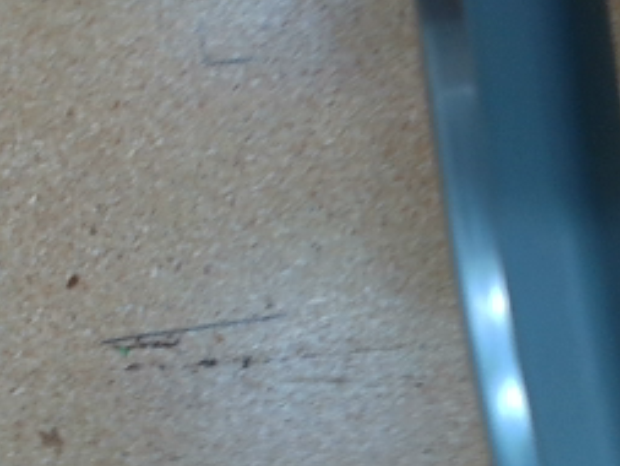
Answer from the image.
the point at (400,158) depth from viewpoint (m) = 0.241
spatial distance the point at (400,158) to the point at (332,297) (m) = 0.050
the point at (300,452) distance from the point at (297,6) (m) = 0.144
the point at (6,297) depth value (m) = 0.250
the point at (69,275) depth (m) = 0.248
the point at (300,452) depth estimate (m) = 0.244
camera range to the point at (187,143) (m) = 0.246
